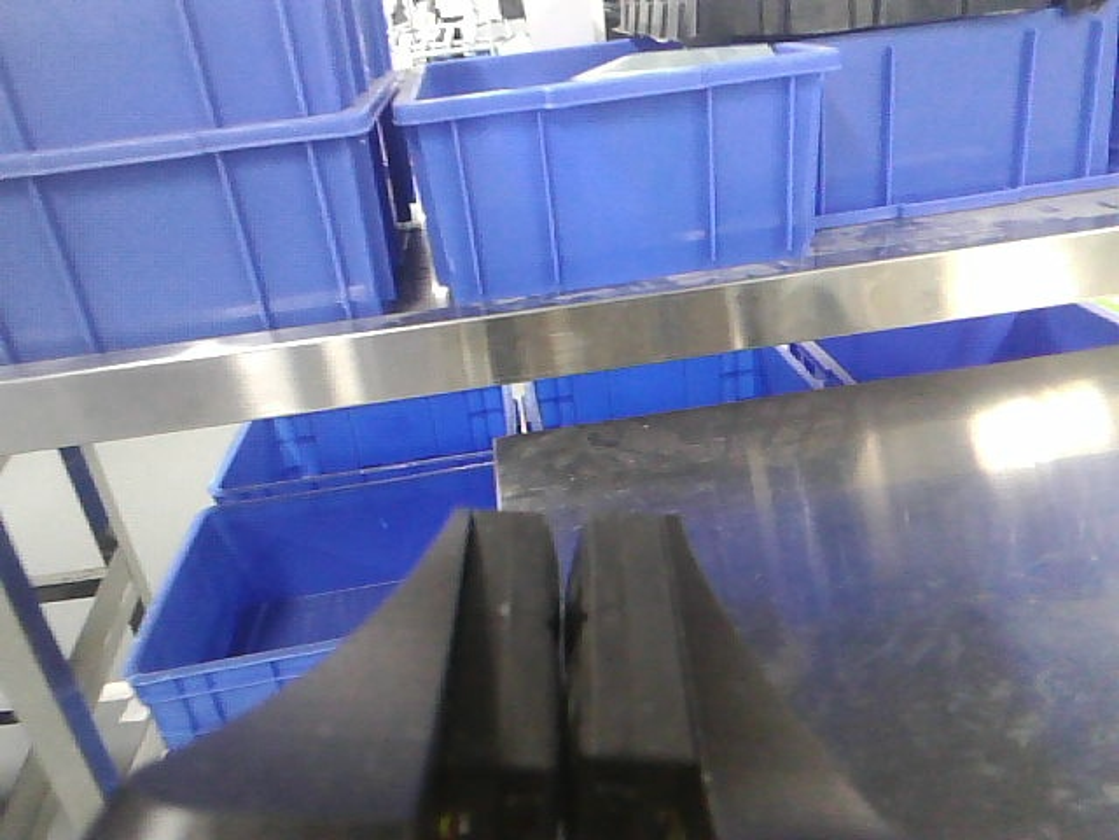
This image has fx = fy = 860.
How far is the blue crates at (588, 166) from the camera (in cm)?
68.0
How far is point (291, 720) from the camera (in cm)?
6.9
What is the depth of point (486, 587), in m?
0.102
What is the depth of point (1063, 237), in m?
0.669
